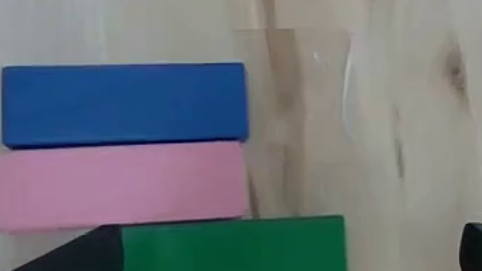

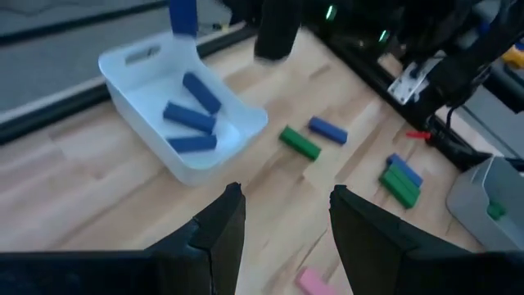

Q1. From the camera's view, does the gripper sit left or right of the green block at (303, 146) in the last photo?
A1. left

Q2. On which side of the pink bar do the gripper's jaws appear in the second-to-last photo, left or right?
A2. right

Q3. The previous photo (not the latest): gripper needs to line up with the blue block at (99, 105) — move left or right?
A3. left

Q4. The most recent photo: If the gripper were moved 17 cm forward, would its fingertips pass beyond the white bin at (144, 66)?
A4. no

